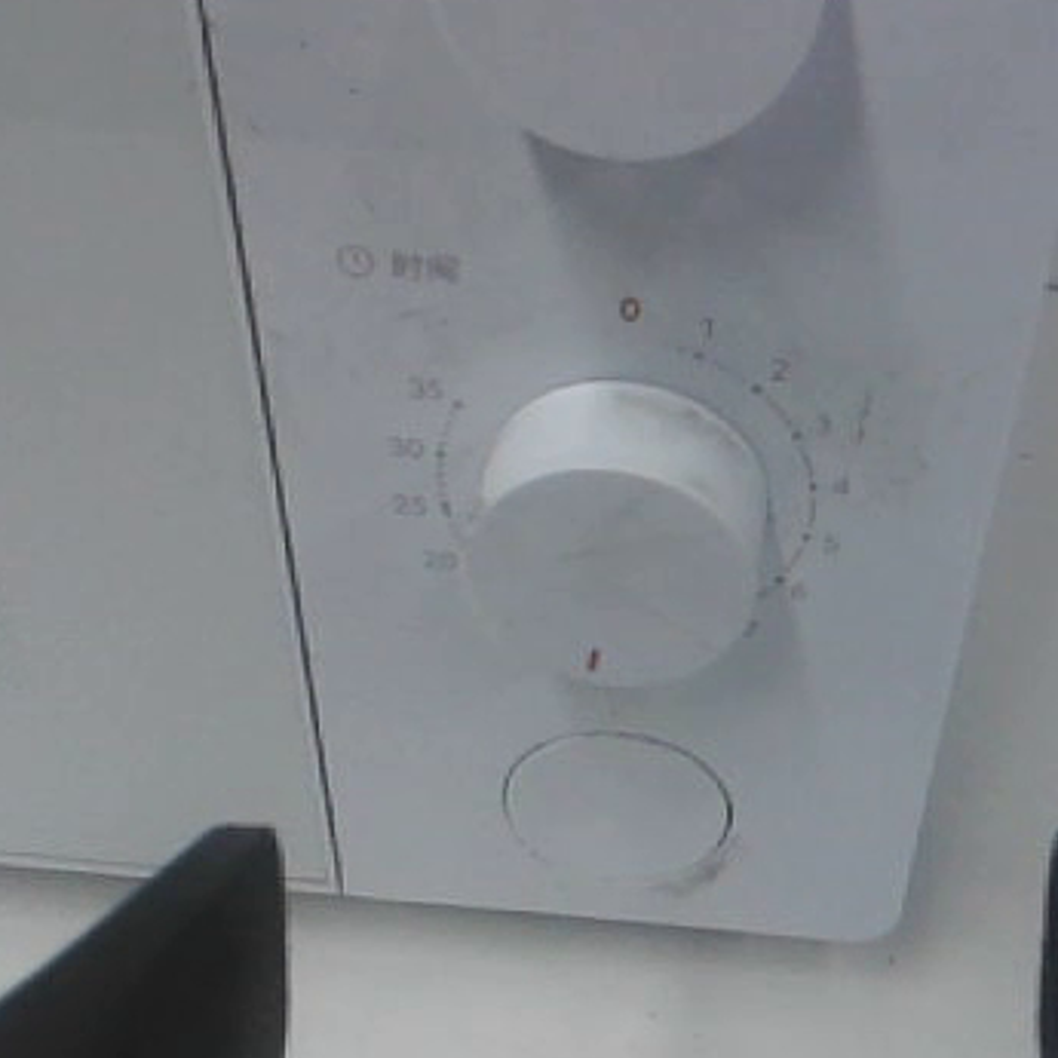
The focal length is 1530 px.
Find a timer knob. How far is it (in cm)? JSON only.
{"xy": [614, 522], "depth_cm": 18.1}
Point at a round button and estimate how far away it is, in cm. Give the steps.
Location: (614, 808)
Opposite edges: (504, 809), (731, 809)
Apparent size = 731 - 504 = 227 px
Physical size ≈ 3.6 cm
Depth = focal length · physical size / apparent size = 1530 · 3.6 / 227 = 24.3 cm
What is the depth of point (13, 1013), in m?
0.087
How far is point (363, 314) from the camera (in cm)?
18.6
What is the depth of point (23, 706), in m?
0.238
